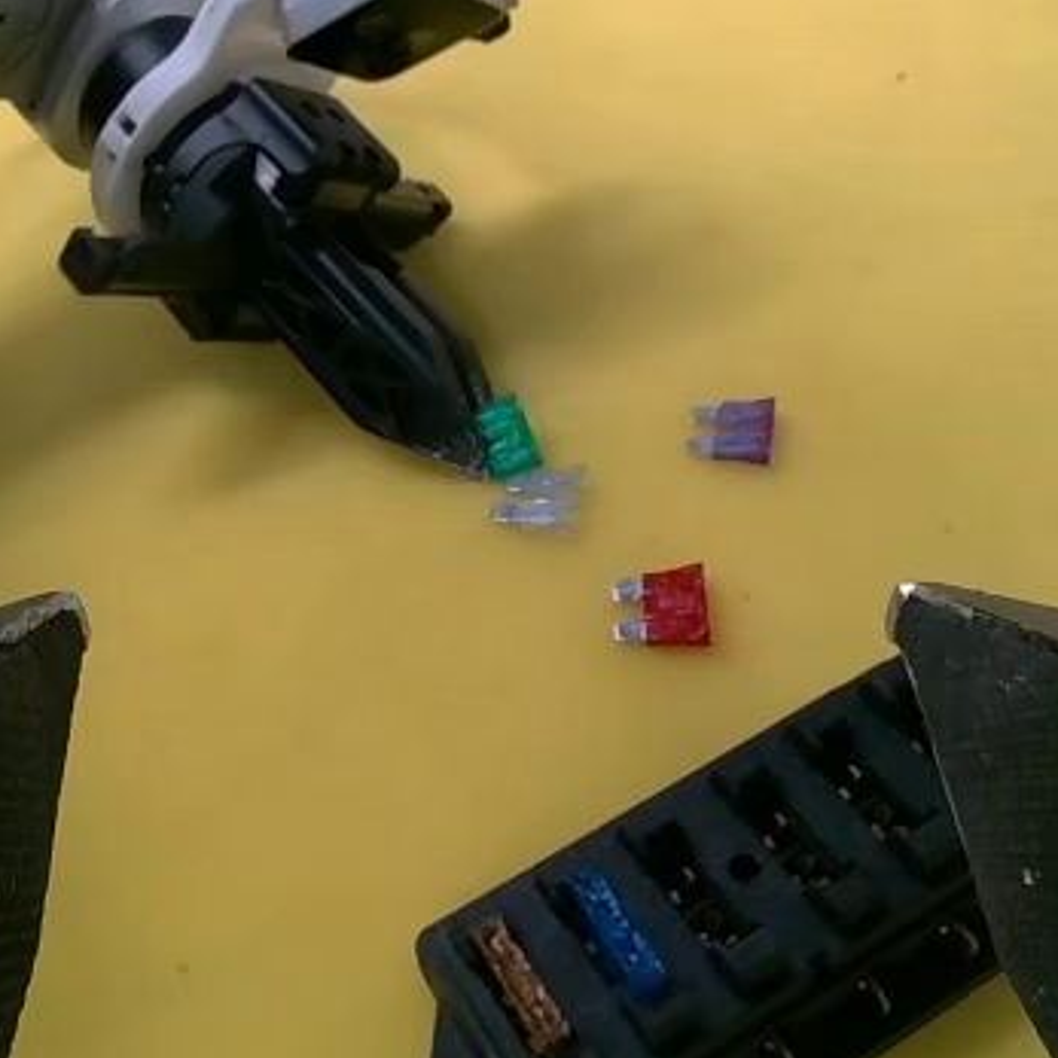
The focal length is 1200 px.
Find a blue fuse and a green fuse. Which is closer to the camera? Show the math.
Blue fuse: at (623, 952), depth ~ 17.3 cm
Green fuse: at (510, 443), depth ~ 28.3 cm
Comparison: 17.3 < 28.3
Answer: blue fuse
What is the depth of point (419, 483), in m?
0.283
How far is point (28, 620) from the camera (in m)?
0.093
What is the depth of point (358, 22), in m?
0.291
